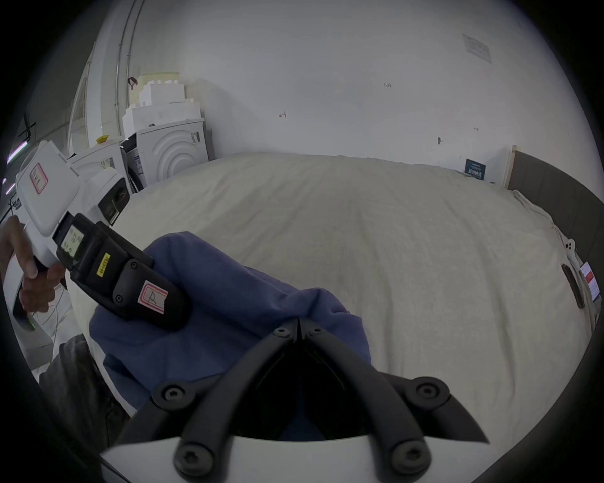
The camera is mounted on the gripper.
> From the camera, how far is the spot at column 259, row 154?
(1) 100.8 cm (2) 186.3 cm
1
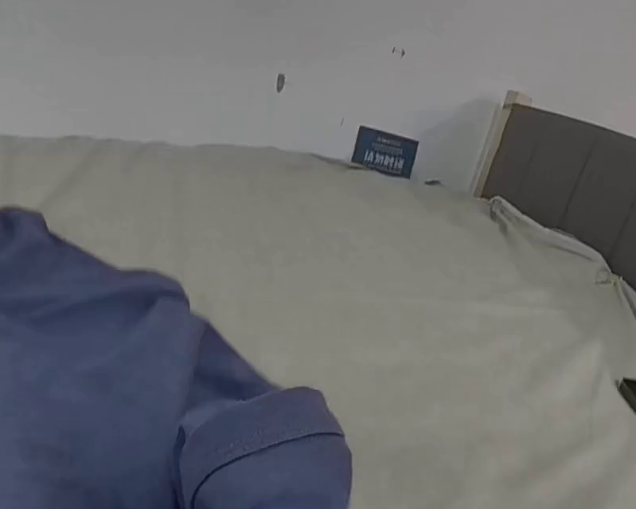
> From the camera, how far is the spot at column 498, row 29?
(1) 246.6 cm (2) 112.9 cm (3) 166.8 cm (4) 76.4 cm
2
